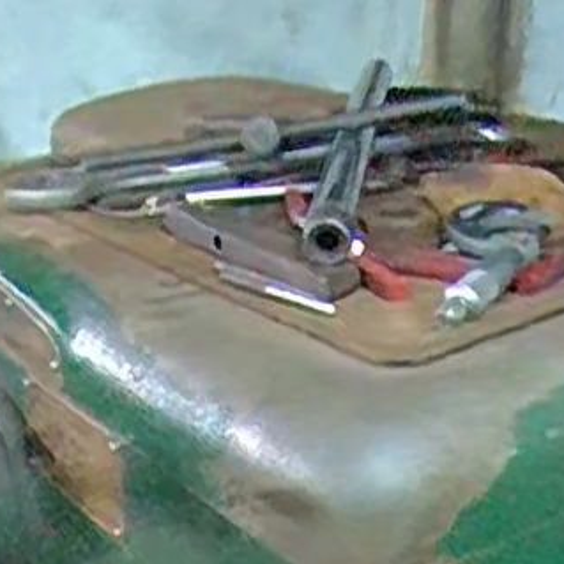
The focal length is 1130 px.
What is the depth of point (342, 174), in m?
0.720
